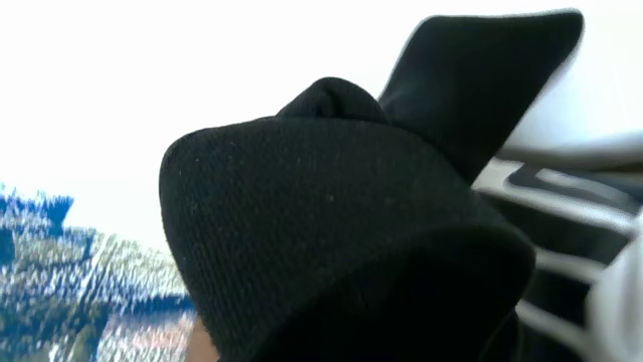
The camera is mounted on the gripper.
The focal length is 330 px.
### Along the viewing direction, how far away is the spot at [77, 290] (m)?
Roughly 0.373 m.

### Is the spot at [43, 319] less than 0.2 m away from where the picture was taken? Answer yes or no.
No.

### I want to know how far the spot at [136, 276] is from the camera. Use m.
Roughly 0.428 m.

